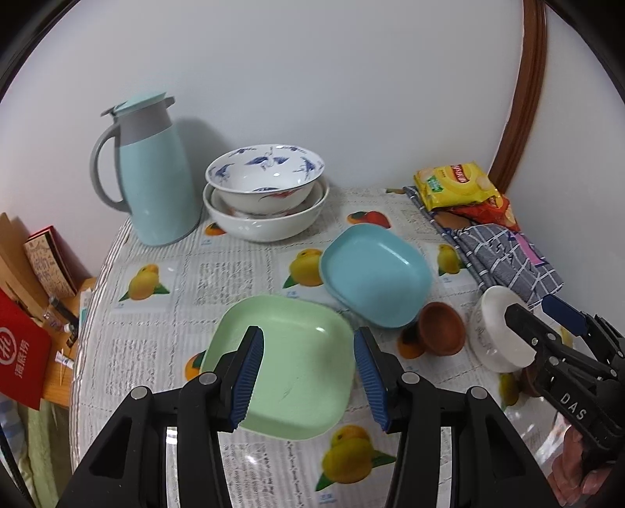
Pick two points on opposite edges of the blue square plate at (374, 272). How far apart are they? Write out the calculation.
True size ≈ 14.4 cm
Edges: (330, 244), (423, 304)
Size in pixels = √((423 − 330)² + (304 − 244)²) = 111 px
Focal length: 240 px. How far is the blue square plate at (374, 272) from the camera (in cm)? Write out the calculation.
Depth = focal length × true size ÷ size in pixels = 240 × 14.4 ÷ 111 = 31.1 cm
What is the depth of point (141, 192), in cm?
26.7
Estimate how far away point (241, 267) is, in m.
0.324
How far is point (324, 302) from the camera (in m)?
0.296
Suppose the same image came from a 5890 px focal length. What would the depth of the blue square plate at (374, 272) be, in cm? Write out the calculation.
Depth = focal length × true size ÷ size in pixels = 5890 × 14.4 ÷ 111 = 764.1 cm
